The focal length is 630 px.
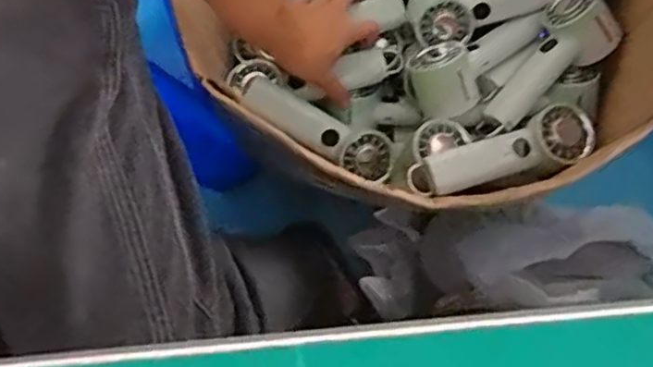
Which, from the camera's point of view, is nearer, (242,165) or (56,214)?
(56,214)

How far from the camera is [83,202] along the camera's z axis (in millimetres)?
386

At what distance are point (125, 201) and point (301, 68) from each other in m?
0.265

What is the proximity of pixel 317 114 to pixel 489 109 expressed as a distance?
18.4cm

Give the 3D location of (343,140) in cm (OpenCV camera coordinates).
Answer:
(2.0, -4.7, 67.7)

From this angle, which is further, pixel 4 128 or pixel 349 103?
pixel 349 103

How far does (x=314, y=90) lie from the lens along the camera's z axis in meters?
0.703

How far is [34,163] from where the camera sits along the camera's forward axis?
37.6cm

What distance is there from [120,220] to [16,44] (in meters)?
0.116

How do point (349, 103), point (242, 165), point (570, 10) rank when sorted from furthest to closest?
1. point (242, 165)
2. point (349, 103)
3. point (570, 10)

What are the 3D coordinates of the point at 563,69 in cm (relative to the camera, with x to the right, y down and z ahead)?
(25.2, -12.0, 64.5)

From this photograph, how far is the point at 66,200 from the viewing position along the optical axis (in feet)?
1.253

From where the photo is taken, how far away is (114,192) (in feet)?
1.311

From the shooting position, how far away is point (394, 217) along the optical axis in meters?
0.870

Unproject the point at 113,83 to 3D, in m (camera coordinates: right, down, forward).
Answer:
(-0.129, -0.062, 0.397)

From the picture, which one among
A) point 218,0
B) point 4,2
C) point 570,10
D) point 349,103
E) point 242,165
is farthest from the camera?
point 242,165

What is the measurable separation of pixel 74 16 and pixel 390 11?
409mm

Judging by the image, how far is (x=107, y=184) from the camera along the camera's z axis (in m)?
0.397

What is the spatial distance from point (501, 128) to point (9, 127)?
45.1 cm

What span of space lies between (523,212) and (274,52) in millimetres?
397

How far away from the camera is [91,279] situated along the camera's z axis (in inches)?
15.33

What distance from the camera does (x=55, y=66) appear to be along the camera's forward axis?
37.0cm

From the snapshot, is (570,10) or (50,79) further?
(570,10)
